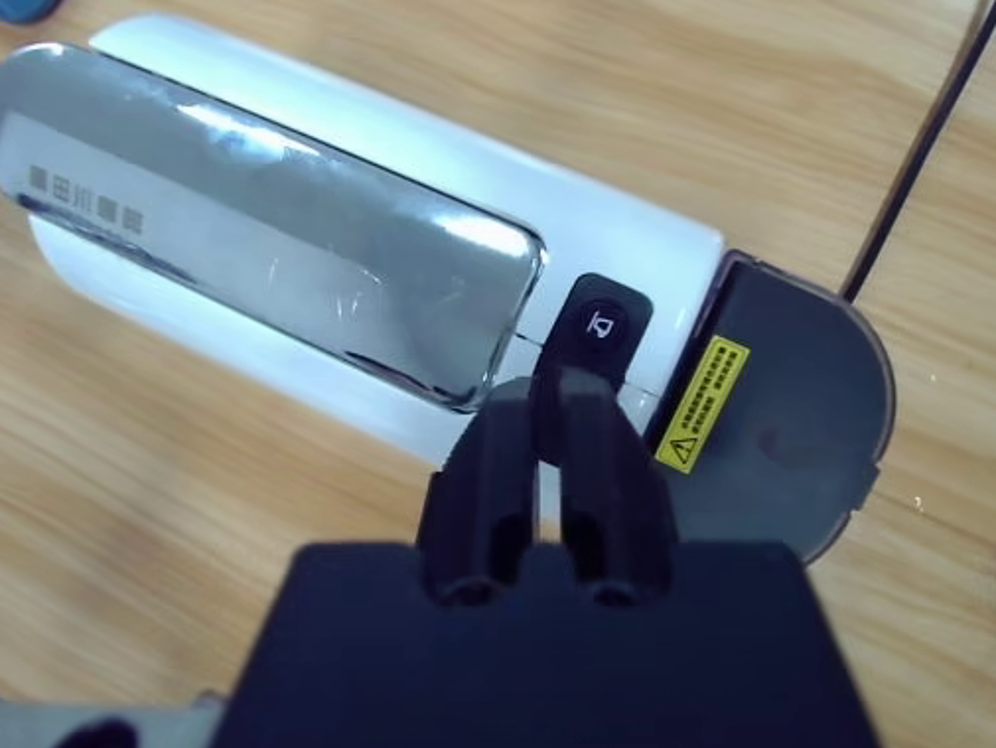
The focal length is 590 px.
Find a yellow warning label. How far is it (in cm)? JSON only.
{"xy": [703, 403], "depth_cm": 19.0}
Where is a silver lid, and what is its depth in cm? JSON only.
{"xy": [277, 239], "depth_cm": 15.1}
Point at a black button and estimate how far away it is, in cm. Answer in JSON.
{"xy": [602, 328], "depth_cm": 14.0}
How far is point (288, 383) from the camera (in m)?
0.17
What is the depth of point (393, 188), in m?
0.15
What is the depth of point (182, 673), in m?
0.42
